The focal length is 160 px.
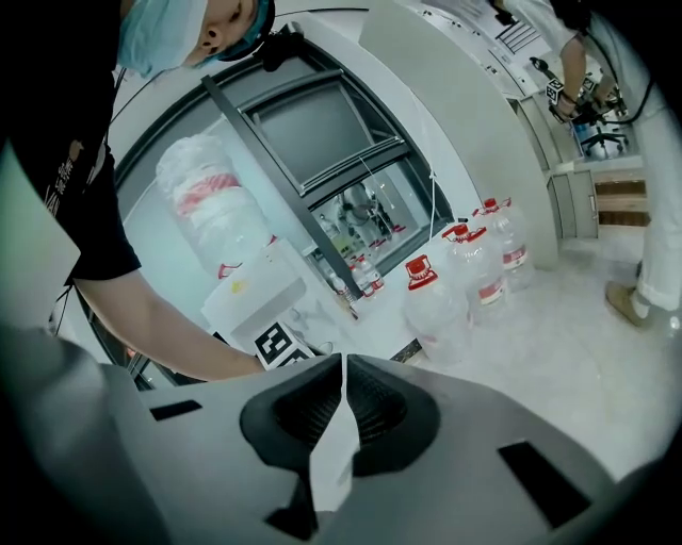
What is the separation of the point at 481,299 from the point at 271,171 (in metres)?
1.349

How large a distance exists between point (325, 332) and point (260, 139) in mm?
1195

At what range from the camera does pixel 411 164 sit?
1100mm

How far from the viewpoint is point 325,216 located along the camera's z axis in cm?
115.8

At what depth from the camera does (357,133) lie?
1.072 metres

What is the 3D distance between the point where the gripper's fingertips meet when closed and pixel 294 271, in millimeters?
302

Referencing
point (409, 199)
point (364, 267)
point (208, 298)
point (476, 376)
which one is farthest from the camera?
point (409, 199)

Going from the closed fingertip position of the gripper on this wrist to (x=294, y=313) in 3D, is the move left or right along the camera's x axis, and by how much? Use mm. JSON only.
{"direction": "left", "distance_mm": 115}

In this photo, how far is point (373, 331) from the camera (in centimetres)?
80.2

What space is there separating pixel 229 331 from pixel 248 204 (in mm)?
371

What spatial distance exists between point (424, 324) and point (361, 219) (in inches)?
37.97

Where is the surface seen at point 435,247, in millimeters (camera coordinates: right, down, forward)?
(609, -175, 985)

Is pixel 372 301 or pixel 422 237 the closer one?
pixel 372 301

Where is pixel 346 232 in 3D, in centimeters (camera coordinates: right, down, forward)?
(2.3, -32.8, 125.8)

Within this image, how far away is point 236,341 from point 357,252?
1074 millimetres

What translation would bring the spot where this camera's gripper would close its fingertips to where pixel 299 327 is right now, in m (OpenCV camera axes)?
(-0.110, 0.090, 0.302)

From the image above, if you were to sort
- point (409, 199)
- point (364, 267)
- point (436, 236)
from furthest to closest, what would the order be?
point (409, 199) > point (436, 236) > point (364, 267)

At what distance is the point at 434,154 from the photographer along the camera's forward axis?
0.888m

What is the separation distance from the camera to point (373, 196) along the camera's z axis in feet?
4.188

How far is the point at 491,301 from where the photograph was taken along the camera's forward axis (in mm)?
608

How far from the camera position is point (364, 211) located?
127.7 centimetres

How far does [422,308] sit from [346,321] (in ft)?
1.039

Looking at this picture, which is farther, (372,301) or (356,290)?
(356,290)

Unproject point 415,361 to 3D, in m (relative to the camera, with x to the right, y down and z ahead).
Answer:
(0.406, 0.501, 0.811)

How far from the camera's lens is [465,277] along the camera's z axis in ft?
2.088

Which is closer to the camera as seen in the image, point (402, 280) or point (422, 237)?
point (402, 280)

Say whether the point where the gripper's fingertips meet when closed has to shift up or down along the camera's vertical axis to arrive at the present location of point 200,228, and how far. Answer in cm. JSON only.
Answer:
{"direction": "up", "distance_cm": 18.0}
